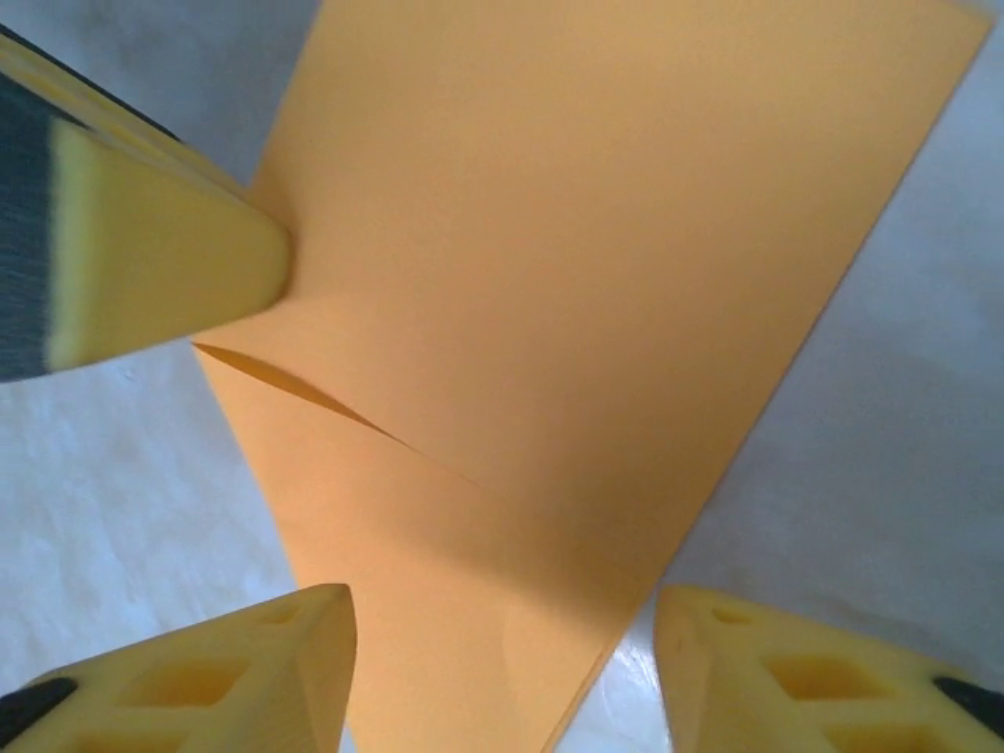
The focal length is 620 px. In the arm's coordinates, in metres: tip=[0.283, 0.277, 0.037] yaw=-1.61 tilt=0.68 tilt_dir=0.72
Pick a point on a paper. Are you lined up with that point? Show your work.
Paper: pixel (581, 220)
Going straight down, the gripper lands at: (570, 574)
Gap right in the picture ~ 0.004 m
Gap up in the picture ~ 0.064 m
Picture right, in the arm's axes = (cos(yaw), sin(yaw)) = (cos(-1.61), sin(-1.61)) = (-0.039, -0.999)
Picture up, in the arm's axes = (-sin(yaw), cos(yaw)) = (0.999, -0.039)
Move = gap right * picture right + gap up * picture up = 0.004 * (-0.039, -0.999) + 0.064 * (0.999, -0.039) = (0.064, -0.006) m
New position = tip + move = (0.283, 0.277) + (0.064, -0.006) = (0.347, 0.271) m
Distance to move = sqrt(0.064**2 + (-0.006)**2) = 0.064 m
Lined up (within 0.02 m)? 0.064 >= 0.02, so no
